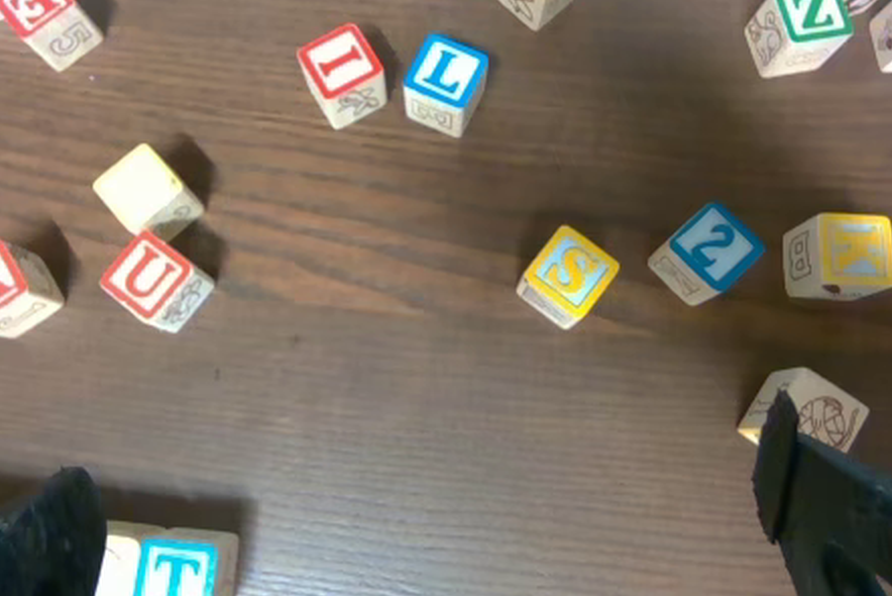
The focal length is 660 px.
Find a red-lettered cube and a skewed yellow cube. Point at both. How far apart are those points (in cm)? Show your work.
Red-lettered cube: pixel (1, 285), depth ≈ 27.5 cm
Skewed yellow cube: pixel (570, 275), depth ≈ 26.9 cm
Difference in the image plane ≈ 23.9 cm
Depth difference = 27.5 - 26.9 = 0.6 cm
Straight-line distance = √(difference in the image plane² + depth difference²) = √(23.9² + 0.6²) = 23.9 cm
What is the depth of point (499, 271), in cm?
30.2
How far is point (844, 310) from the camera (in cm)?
29.3
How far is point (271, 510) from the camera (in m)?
0.280
